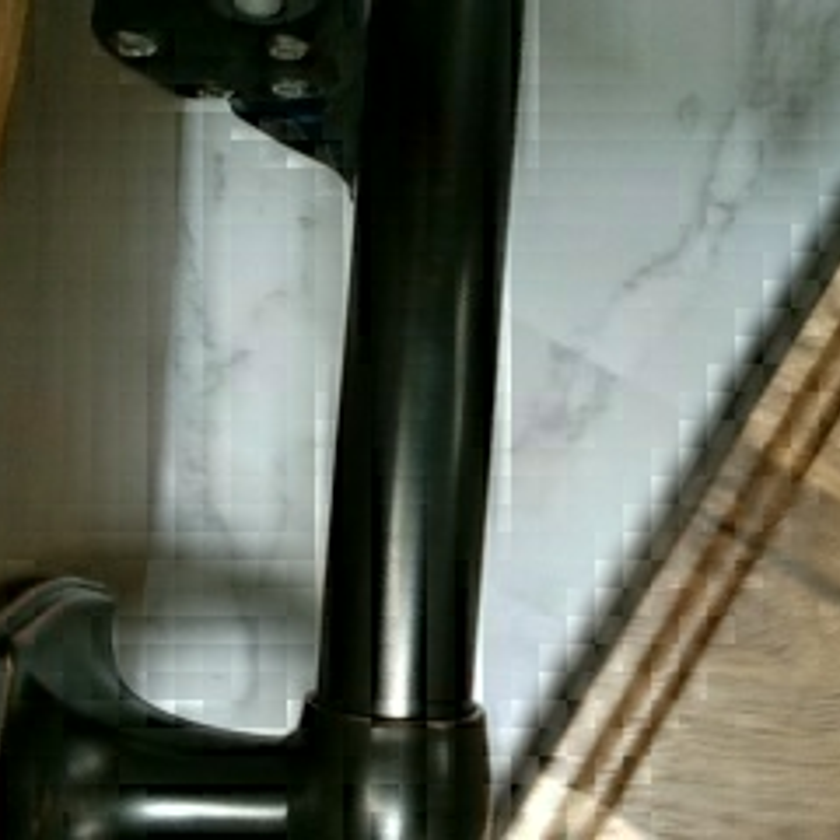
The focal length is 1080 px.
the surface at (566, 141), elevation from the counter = 0 millimetres
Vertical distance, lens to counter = 222 millimetres
